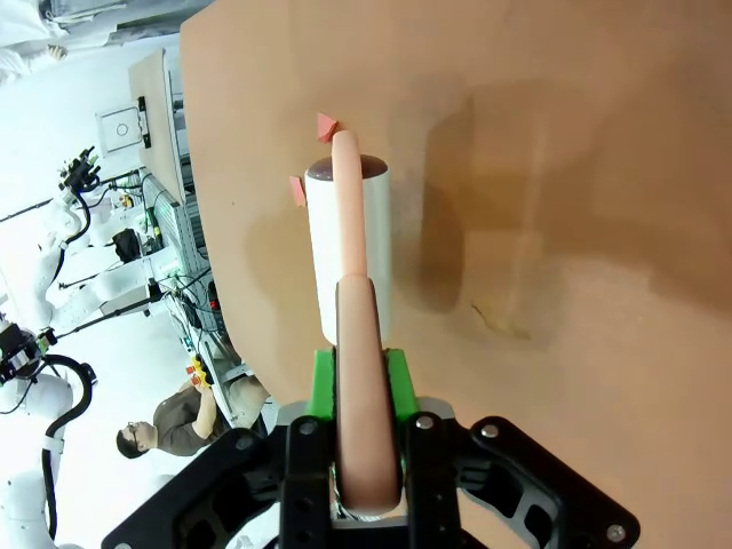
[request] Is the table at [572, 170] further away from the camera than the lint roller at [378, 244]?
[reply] No
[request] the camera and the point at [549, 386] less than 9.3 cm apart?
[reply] No
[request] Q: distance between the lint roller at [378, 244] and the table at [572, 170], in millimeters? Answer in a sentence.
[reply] The segment joining the lint roller at [378, 244] and the table at [572, 170] has a length of 93 mm.
